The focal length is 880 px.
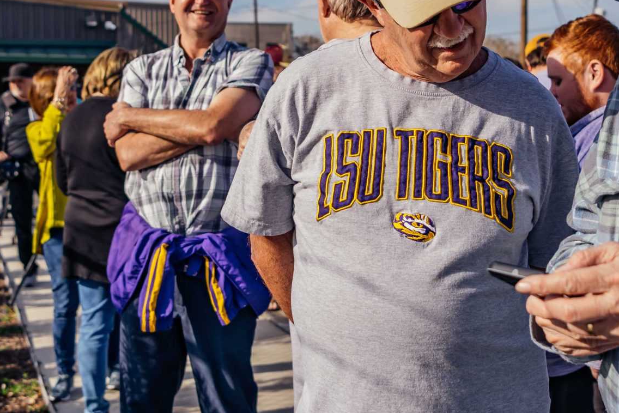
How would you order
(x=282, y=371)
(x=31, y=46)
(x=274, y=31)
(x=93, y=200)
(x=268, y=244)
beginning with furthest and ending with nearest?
1. (x=274, y=31)
2. (x=31, y=46)
3. (x=282, y=371)
4. (x=93, y=200)
5. (x=268, y=244)

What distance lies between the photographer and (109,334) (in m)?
4.66

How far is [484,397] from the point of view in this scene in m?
1.87

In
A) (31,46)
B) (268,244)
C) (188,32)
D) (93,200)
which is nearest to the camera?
(268,244)

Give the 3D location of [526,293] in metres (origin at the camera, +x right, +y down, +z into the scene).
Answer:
(0.31, 0.12, 1.28)

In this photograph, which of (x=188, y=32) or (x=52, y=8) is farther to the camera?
(x=52, y=8)

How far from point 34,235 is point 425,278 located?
5276mm

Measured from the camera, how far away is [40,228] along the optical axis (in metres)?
5.55

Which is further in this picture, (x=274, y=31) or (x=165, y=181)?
(x=274, y=31)

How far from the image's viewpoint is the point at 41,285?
8357 millimetres

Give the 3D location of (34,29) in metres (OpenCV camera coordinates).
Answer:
(-9.17, -5.92, 28.97)

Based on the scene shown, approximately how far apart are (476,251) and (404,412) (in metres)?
0.36

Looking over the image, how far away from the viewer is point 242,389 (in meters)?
3.10

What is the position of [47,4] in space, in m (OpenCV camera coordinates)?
(-8.75, -6.74, 28.96)

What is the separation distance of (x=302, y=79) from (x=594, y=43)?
62.5 inches

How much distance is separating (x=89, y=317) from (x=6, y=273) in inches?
176

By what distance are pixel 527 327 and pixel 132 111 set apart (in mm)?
1732

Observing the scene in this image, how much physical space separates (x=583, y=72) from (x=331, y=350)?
171cm

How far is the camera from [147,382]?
3.13m

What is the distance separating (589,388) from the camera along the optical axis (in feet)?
8.89

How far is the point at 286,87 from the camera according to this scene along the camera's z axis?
199 cm

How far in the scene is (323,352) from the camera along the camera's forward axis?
1.97 meters
